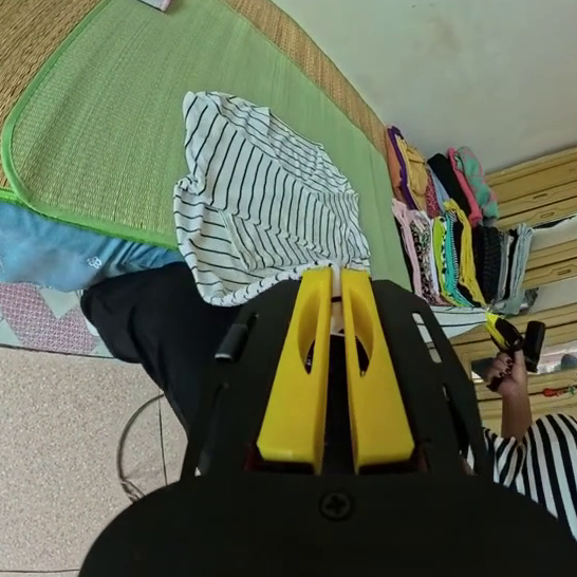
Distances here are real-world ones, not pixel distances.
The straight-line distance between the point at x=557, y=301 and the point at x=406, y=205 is 157 cm.
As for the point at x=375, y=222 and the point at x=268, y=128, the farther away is the point at x=375, y=222.
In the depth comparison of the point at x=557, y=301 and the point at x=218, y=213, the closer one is the point at x=218, y=213.
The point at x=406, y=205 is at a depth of 168 cm.
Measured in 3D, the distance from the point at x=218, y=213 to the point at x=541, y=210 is 265 cm.
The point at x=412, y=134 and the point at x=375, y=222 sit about 116 cm from each other.
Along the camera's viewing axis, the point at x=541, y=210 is 188 cm out.
